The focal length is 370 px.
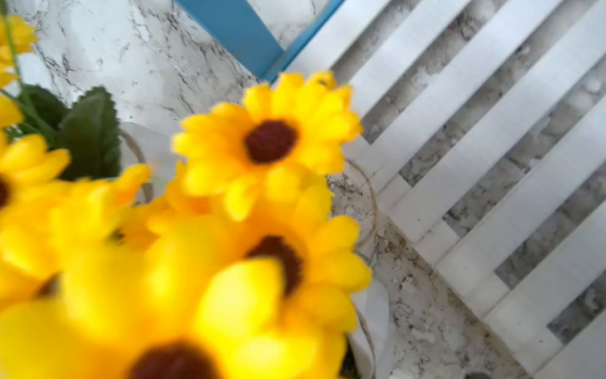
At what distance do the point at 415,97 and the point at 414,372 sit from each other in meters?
0.138

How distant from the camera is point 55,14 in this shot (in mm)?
290

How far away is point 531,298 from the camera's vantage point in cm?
17.0

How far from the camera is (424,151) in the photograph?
0.202m

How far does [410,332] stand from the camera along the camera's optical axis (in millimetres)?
199

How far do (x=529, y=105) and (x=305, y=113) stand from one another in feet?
0.508

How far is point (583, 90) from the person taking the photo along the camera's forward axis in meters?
0.182

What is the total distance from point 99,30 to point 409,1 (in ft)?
0.719

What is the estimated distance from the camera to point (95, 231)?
8.4 cm

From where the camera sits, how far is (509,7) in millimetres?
187

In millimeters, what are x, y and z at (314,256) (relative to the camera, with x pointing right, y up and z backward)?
(3, -13, -77)

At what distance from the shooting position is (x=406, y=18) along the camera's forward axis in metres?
0.197

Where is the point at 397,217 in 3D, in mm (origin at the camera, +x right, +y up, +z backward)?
(50, -14, -194)

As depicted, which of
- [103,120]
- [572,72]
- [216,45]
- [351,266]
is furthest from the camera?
[216,45]

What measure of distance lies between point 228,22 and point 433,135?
117mm

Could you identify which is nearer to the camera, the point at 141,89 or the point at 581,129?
the point at 581,129

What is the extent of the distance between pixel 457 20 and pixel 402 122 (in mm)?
61

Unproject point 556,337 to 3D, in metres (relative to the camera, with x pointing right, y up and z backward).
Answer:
(0.115, -0.063, -0.166)

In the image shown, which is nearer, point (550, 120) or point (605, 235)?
point (605, 235)

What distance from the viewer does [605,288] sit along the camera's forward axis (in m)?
0.173

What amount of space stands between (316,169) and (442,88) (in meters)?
0.149

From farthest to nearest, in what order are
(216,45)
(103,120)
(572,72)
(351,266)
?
(216,45) > (572,72) > (103,120) > (351,266)
